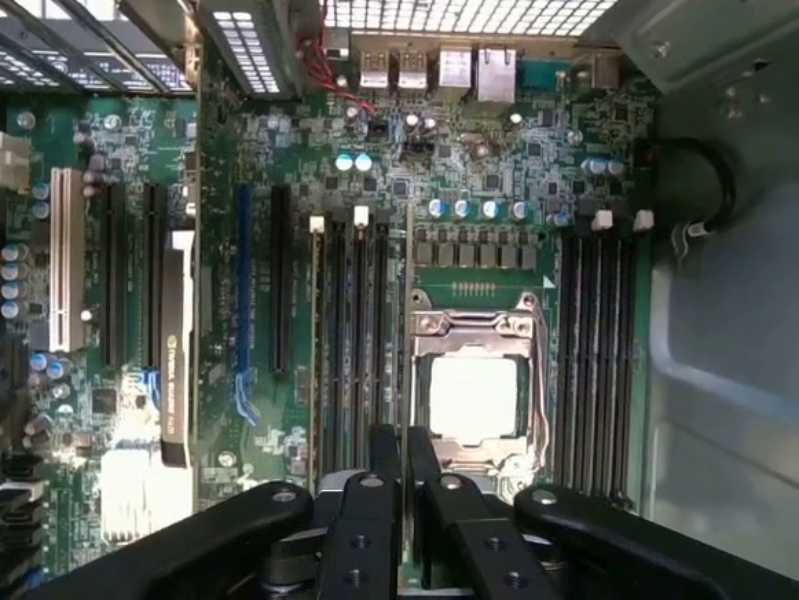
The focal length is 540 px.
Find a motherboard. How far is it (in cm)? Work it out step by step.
Position in the image: (250, 282)
Endpoints: (16, 333), (642, 297)
Size in the image = √((642 - 16)² + (333 - 297)²) = 627 px
Real size ≈ 31.2 cm
Depth = focal length · real size / size in the image = 540 · 31.2 / 627 = 26.9 cm
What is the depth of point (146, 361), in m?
0.258
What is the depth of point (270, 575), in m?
0.094
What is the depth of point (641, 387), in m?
0.274
